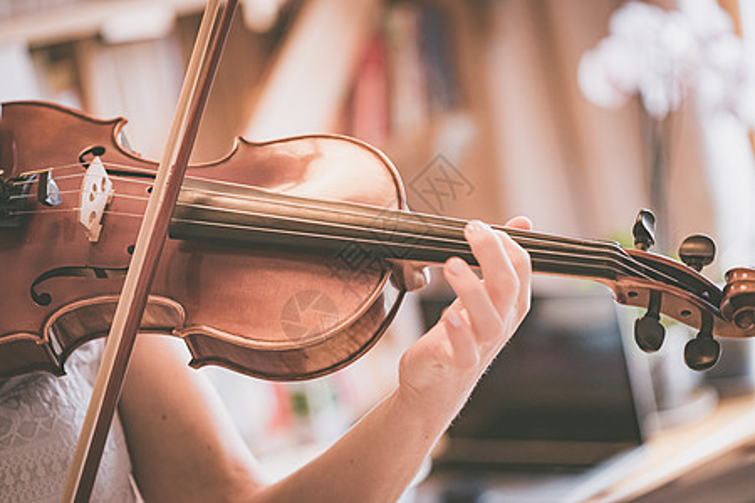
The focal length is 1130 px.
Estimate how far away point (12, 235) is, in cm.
70.4
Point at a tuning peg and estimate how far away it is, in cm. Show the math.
Location: (650, 326)
Edges: (646, 351), (655, 292)
Size in the image = √((655 - 646)² + (351 - 292)²) = 60 px
Real size ≈ 3.6 cm
Depth = focal length × real size / size in the image = 1130 × 3.6 / 60 = 67.8 cm
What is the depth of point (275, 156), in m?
0.746
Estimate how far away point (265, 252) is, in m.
0.684
